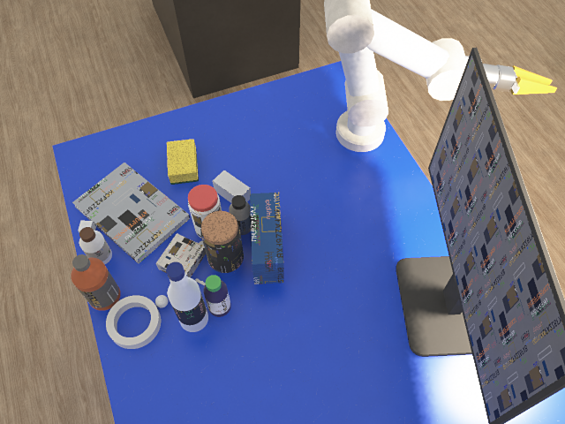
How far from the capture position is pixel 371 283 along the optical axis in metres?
1.172

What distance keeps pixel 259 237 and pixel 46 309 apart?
3.929ft

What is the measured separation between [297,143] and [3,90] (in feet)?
6.000

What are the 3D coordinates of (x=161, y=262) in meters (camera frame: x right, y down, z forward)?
(-0.261, 0.110, 1.168)

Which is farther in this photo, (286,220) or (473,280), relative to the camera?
(286,220)

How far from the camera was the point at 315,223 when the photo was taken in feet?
4.116

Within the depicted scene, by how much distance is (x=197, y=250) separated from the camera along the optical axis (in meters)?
1.184

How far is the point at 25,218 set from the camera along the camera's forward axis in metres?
2.164

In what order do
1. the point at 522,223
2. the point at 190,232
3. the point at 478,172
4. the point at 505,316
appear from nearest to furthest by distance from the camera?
the point at 522,223 < the point at 505,316 < the point at 478,172 < the point at 190,232

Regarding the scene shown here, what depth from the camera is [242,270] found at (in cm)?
119.0

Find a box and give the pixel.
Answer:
(230,186)

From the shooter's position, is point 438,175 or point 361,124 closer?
point 438,175

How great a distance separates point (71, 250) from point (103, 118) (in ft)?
2.213

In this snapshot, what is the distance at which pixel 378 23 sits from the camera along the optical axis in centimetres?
108.5

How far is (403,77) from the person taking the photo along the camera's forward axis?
2.572 metres

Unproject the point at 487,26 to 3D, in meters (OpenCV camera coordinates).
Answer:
(1.051, -0.952, 2.764)

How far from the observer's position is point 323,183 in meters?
1.315

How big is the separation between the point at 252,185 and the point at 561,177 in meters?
1.556
